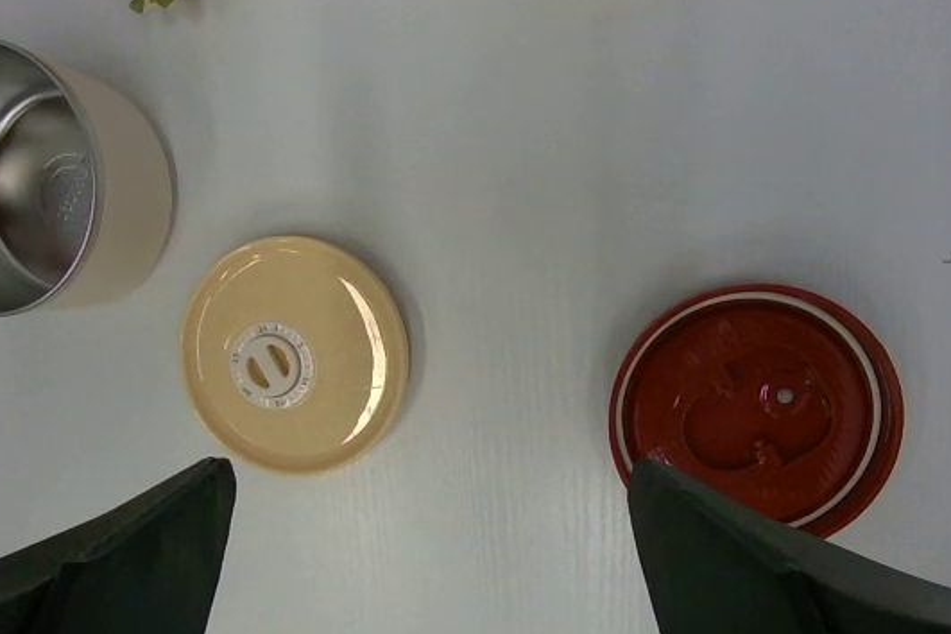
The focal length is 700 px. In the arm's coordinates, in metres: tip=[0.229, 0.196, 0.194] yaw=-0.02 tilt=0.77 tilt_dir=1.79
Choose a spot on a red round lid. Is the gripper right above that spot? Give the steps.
Red round lid: at (758, 387)
Going straight down, the gripper lands at: (522, 376)
Error right in the picture ≈ 0.102 m
Error up in the picture ≈ -0.003 m
Picture right, in the arm's axes = (cos(yaw), sin(yaw)) = (cos(-0.02), sin(-0.02)) = (1.000, -0.020)
Picture up, in the arm's axes = (-sin(yaw), cos(yaw)) = (0.020, 1.000)
Move = error right × picture right + error up × picture up = 0.102 × (1.000, -0.020) + (-0.003) × (0.020, 1.000) = (0.102, -0.005) m
New position = tip + move = (0.229, 0.196) + (0.102, -0.005) = (0.331, 0.191) m
Distance to move = √(0.102² + (-0.005)²) = 0.102 m
Lined up (within 0.02 m)? 0.102 ≥ 0.02, so no
